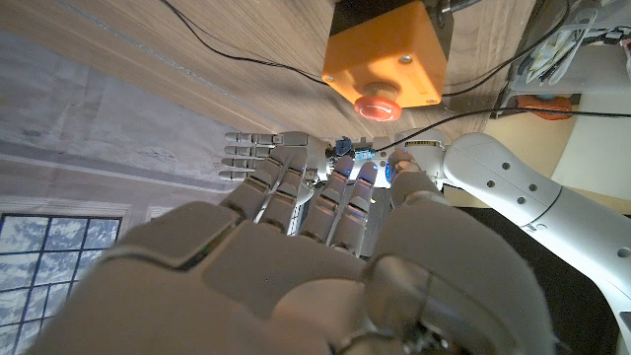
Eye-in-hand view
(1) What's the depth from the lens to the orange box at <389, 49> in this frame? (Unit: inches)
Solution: ~6 in
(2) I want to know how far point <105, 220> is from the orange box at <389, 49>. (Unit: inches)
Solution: ~27 in
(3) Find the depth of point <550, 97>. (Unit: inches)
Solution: ~59 in
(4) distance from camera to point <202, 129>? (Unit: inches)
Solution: ~27 in
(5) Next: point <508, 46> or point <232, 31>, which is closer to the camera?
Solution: point <508, 46>
